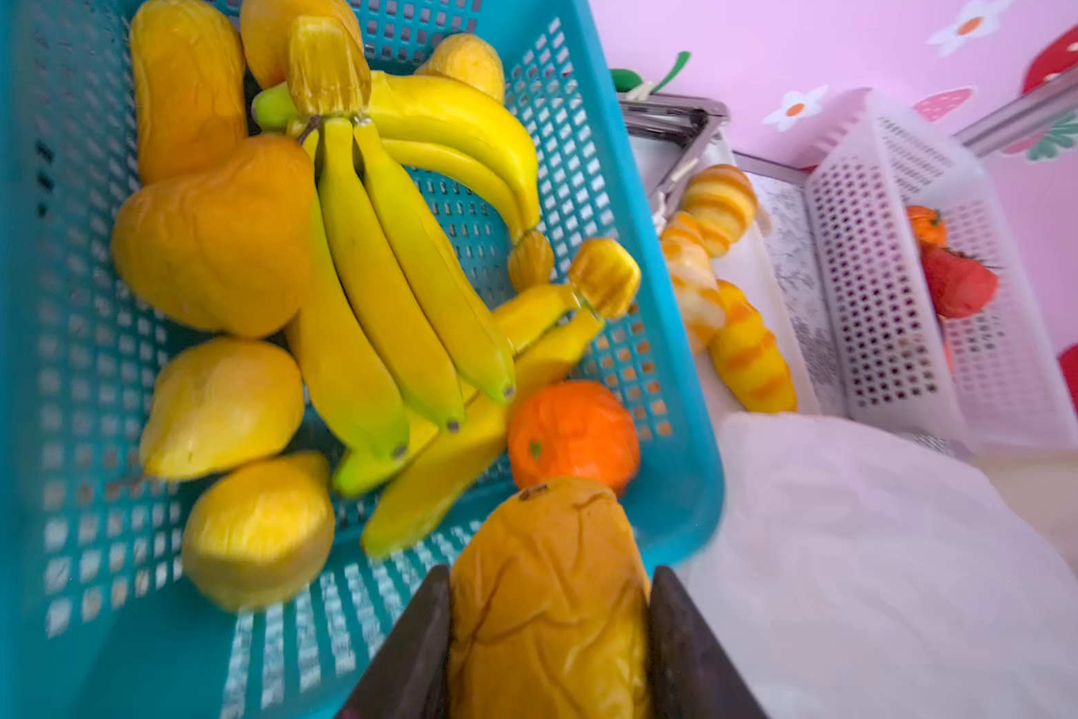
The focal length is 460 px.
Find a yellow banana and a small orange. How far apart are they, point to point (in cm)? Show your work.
Yellow banana: pixel (387, 311), depth ~ 23.3 cm
Small orange: pixel (569, 431), depth ~ 22.7 cm
Offset in the image plane ~ 10.8 cm
Depth offset = 23.3 - 22.7 = 0.6 cm
Total distance = sqrt(offset in the image plane**2 + depth offset**2) = sqrt(10.8**2 + 0.6**2) = 10.8 cm
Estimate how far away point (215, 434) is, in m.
0.18
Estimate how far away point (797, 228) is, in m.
0.53
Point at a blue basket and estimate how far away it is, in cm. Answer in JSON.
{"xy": [75, 628], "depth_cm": 13.1}
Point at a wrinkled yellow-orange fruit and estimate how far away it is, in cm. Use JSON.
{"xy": [185, 44], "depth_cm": 22.2}
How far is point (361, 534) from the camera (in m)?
0.21
